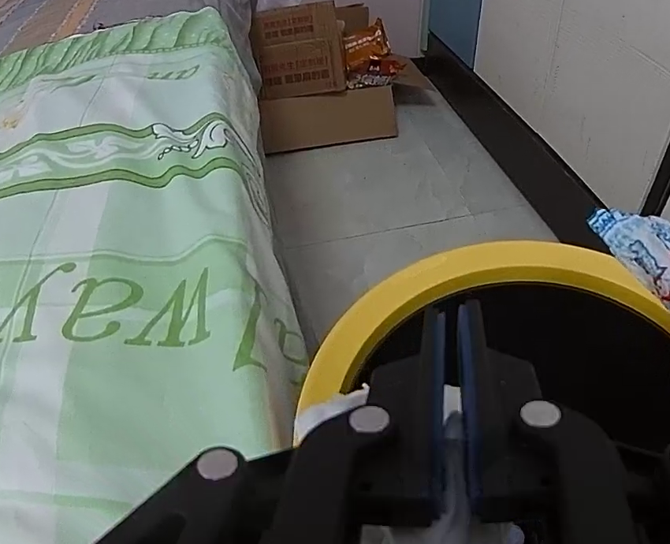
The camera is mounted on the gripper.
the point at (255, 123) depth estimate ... 61 centimetres
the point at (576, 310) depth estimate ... 31 centimetres
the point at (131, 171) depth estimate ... 38 centimetres
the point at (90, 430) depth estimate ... 22 centimetres
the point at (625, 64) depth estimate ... 68 centimetres
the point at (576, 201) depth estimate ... 93 centimetres
